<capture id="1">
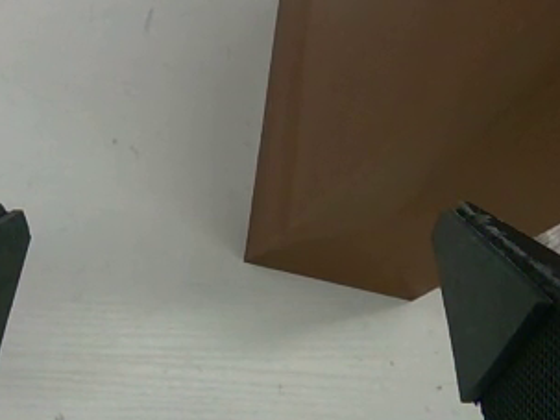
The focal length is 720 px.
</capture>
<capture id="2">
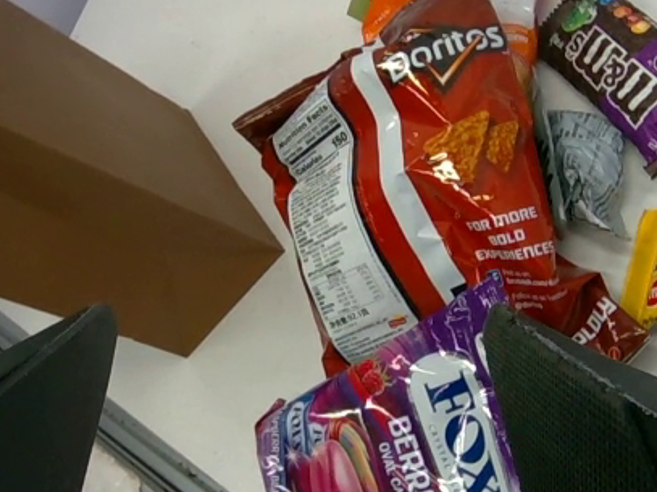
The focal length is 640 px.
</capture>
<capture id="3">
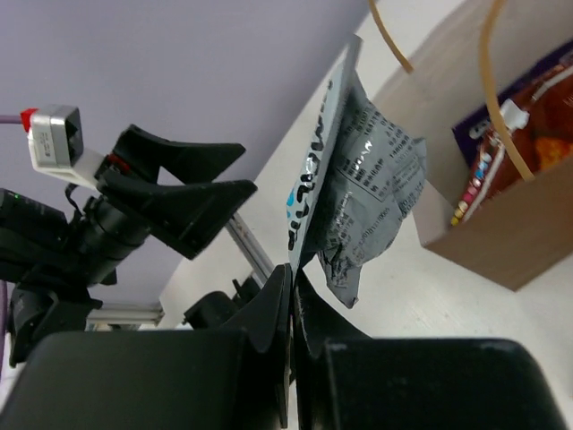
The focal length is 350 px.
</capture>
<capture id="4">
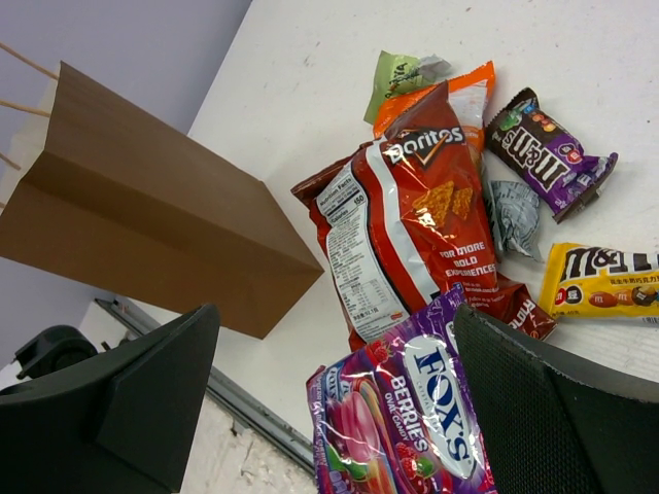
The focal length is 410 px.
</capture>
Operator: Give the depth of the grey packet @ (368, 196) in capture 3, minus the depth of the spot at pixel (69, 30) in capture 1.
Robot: -321 millimetres
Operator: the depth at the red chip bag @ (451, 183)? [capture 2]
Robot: approximately 297 millimetres
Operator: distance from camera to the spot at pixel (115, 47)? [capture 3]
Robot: approximately 498 millimetres
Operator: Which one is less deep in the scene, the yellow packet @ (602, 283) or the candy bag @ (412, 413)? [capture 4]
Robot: the yellow packet
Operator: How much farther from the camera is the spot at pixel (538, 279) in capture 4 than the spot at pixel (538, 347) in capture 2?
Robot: 188 millimetres
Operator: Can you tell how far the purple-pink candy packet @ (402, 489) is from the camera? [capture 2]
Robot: approximately 300 millimetres
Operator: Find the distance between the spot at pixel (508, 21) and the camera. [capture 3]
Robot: approximately 253 millimetres
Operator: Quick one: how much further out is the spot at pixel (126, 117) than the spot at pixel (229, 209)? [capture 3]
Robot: approximately 259 millimetres
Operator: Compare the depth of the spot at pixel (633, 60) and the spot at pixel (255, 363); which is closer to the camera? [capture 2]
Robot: the spot at pixel (633, 60)
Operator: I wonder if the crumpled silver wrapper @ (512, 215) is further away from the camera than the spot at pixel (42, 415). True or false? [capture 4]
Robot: true
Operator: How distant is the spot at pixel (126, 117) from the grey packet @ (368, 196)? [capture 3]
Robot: approximately 560 millimetres
